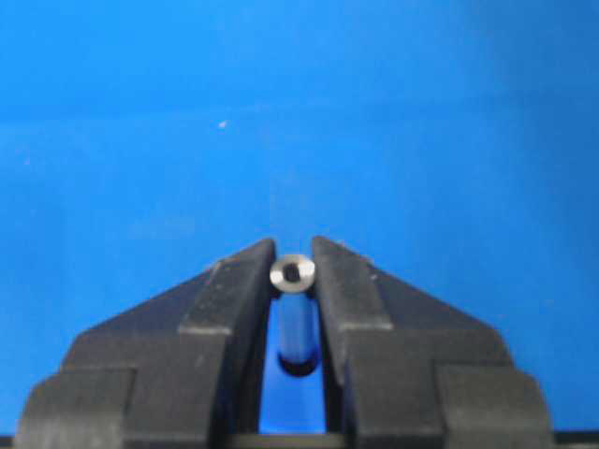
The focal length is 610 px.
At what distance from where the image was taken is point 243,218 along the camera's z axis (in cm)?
26.0

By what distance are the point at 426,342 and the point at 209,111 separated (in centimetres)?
21.9

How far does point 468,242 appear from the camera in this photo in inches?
10.23

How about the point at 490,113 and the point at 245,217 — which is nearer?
the point at 245,217

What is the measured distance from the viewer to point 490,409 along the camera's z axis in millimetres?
79

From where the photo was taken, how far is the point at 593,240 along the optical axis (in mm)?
263

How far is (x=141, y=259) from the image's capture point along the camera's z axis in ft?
0.815

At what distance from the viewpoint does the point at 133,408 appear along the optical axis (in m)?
0.080

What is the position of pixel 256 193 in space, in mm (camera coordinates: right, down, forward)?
(-17, -18, 267)

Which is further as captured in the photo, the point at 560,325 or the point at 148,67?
the point at 148,67

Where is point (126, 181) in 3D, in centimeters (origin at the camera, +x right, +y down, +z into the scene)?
(-7.4, -2.2, 26.7)

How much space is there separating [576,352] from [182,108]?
0.201 meters

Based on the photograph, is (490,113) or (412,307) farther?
(490,113)

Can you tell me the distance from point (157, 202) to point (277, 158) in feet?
0.188

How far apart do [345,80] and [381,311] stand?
0.216m

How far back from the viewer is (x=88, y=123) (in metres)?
0.282

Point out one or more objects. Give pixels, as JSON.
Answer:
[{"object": "shaft", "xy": [294, 309]}]

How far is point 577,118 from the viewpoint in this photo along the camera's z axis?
11.71 inches
